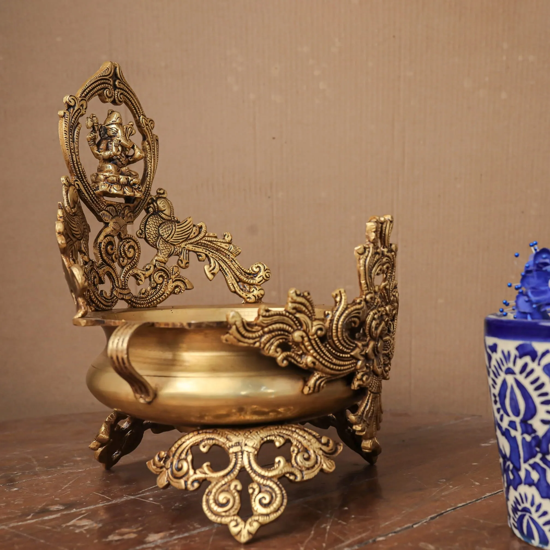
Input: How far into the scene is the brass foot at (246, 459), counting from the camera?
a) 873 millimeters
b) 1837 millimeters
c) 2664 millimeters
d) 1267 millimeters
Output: a
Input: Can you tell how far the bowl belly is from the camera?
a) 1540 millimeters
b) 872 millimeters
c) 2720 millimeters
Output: b
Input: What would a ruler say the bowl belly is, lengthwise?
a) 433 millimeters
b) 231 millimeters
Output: b
